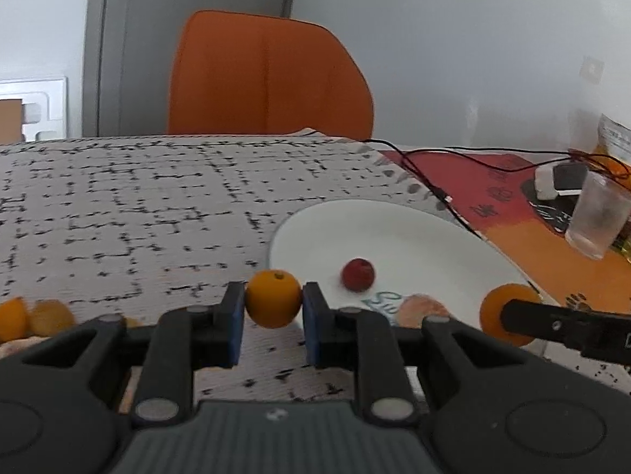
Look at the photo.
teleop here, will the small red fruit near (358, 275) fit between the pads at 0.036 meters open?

Yes.

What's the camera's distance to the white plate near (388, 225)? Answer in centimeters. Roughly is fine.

34

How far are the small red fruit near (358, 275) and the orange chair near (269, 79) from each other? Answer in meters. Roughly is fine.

0.63

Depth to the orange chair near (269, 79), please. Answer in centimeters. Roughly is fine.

83

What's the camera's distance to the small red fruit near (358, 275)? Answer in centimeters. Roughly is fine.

28

